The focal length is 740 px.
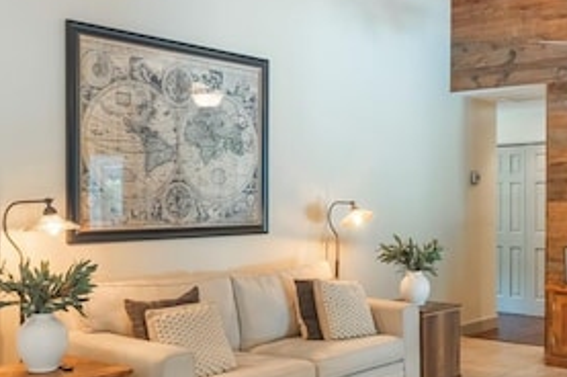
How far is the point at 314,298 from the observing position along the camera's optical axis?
493 centimetres

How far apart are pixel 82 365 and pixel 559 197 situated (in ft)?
14.5

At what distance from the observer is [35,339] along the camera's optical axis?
11.8 feet

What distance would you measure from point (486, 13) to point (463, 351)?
314 centimetres

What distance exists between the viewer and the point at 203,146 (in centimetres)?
503

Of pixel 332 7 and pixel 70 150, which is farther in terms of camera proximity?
pixel 332 7

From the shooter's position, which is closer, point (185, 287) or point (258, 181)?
point (185, 287)

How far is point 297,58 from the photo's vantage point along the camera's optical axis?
5701 millimetres

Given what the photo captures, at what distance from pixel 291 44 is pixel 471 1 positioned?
228cm

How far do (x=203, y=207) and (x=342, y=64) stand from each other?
6.00 feet

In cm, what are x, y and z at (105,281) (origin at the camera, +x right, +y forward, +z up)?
(-102, 447, -55)

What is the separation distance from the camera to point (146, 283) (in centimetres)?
441

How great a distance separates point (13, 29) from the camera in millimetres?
4193

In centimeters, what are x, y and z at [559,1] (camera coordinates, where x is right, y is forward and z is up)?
(241, 627, 163)

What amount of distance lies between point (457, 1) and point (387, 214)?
2.27m

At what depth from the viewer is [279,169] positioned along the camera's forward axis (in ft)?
18.2

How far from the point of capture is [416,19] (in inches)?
265

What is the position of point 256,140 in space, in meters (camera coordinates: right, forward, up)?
(-0.17, 5.37, 0.34)

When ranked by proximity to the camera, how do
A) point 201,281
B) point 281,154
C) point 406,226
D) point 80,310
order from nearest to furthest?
point 80,310 → point 201,281 → point 281,154 → point 406,226

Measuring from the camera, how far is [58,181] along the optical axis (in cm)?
438

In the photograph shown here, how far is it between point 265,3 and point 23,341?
2.96m

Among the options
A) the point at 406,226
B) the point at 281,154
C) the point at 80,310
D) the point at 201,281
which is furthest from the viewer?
the point at 406,226
